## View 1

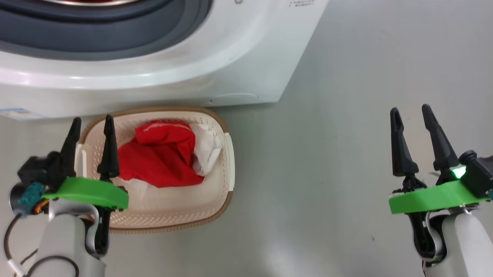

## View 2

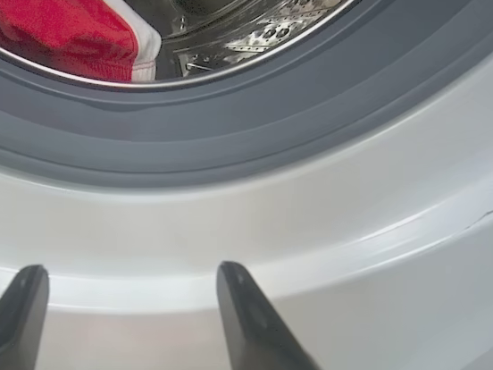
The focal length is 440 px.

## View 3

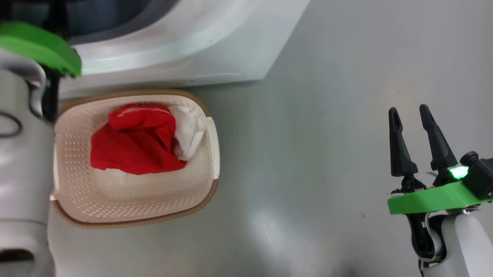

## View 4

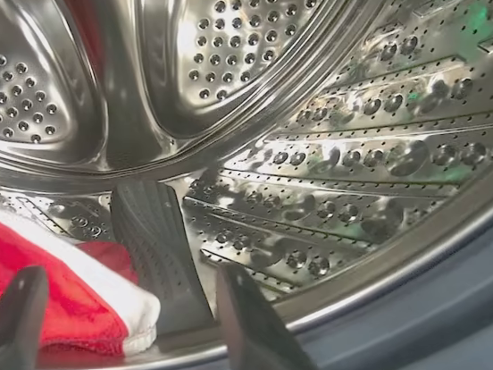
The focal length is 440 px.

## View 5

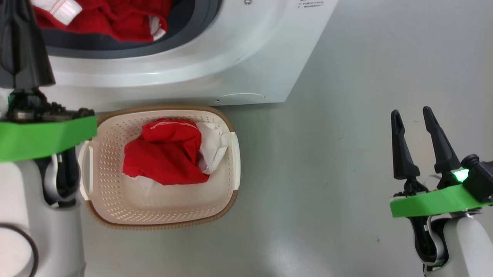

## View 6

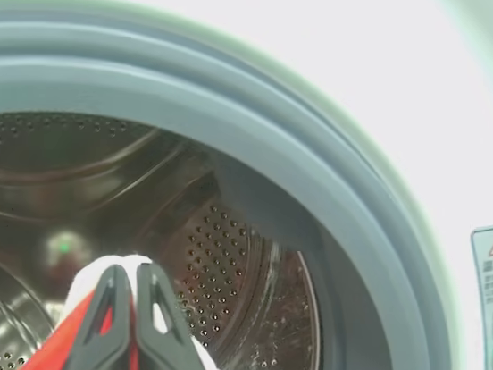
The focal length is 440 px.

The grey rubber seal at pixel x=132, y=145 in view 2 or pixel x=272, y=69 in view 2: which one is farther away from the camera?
Pixel x=272, y=69 in view 2
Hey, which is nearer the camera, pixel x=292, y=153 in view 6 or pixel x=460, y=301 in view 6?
Pixel x=292, y=153 in view 6
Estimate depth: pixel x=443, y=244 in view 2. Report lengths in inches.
10.1 inches
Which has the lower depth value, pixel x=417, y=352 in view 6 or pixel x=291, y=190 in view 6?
Pixel x=291, y=190 in view 6
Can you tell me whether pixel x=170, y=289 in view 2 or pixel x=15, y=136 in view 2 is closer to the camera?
Pixel x=15, y=136 in view 2
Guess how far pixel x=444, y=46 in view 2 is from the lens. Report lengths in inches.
7.6 inches
